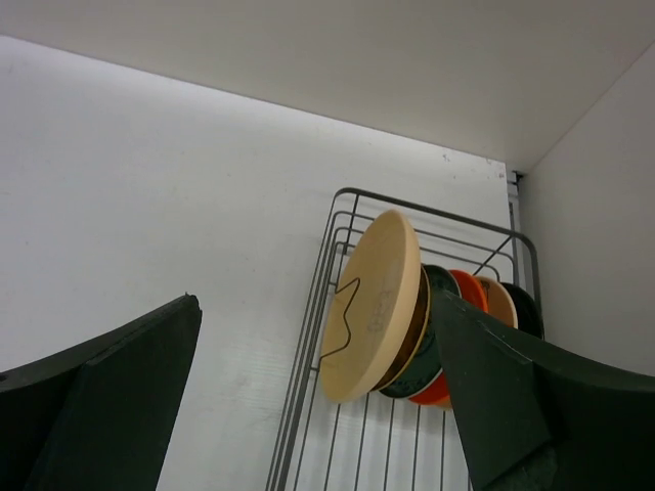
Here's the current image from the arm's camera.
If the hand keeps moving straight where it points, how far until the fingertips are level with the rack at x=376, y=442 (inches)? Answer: about 1.6 inches
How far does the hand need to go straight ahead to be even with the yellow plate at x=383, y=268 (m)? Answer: about 0.163 meters
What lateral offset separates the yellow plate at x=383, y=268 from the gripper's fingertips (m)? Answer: 0.059 meters to the right
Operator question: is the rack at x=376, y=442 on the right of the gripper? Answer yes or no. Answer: yes
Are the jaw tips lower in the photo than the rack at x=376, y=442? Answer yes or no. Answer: no
